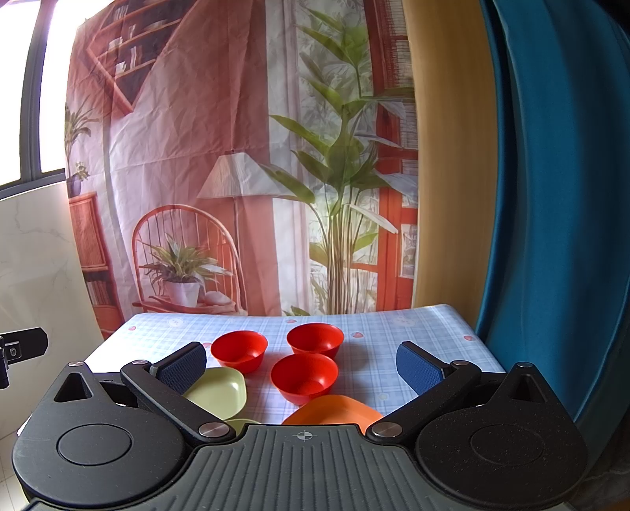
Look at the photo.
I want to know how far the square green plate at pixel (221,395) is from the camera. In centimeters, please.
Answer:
~50.2 centimeters
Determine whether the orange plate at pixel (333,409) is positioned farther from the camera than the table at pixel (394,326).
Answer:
no
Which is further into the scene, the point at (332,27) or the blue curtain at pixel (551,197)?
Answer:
the point at (332,27)
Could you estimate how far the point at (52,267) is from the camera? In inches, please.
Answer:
~38.0 inches
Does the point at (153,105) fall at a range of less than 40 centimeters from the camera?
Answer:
no
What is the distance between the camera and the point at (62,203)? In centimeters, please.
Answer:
~95.9 centimeters
